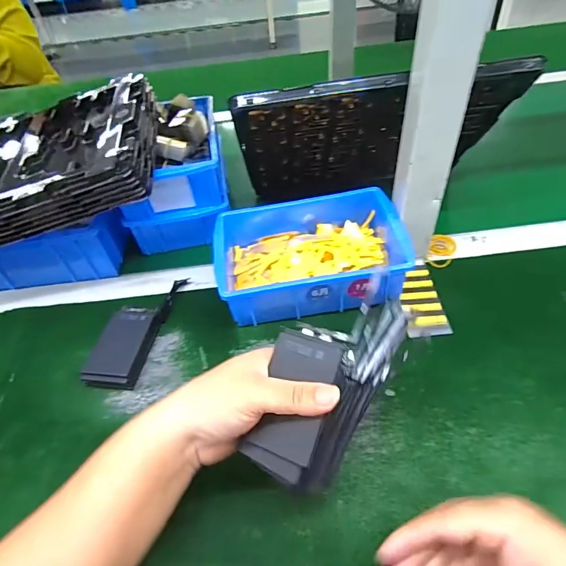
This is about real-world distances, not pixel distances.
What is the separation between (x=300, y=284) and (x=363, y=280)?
0.210 feet

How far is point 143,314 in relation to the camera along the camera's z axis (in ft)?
1.394

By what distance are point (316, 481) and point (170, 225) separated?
0.353 metres

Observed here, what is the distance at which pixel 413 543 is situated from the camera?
23.4cm

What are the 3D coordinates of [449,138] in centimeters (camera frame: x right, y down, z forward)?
(15.2, -13.1, 36.0)

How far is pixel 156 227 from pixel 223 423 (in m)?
0.321

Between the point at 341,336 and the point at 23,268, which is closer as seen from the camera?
the point at 341,336

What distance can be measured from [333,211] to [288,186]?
0.137 m

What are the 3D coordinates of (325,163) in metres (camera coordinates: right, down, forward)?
(0.057, -0.160, 0.527)

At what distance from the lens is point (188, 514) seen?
30.9cm

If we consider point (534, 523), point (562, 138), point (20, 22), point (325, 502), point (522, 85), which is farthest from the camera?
point (562, 138)

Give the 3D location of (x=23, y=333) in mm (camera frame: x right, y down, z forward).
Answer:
(-299, 58, 455)

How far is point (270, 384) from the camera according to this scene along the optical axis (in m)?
0.251

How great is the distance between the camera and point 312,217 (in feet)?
1.609

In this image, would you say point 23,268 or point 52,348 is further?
point 23,268

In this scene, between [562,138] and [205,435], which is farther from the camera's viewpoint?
[562,138]

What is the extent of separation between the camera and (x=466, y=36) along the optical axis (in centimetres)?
29.9

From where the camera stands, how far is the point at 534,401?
1.146ft

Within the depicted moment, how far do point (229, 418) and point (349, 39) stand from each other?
2.315ft

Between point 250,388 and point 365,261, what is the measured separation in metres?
0.240

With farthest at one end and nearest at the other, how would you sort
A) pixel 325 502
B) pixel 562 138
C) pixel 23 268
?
pixel 562 138
pixel 23 268
pixel 325 502

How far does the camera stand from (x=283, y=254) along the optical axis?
44.9cm

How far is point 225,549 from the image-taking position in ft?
0.954
